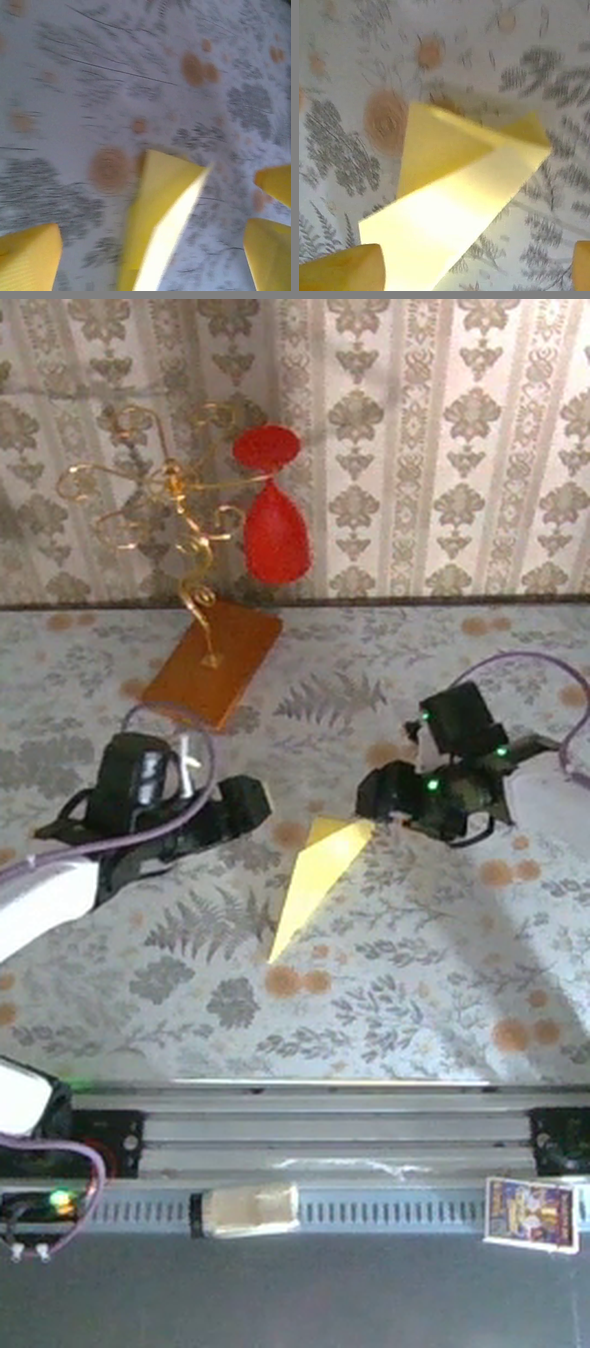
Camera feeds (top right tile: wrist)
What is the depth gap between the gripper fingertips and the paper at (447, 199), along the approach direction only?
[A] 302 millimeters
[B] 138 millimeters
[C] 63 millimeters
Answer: C
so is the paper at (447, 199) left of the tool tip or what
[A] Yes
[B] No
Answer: A
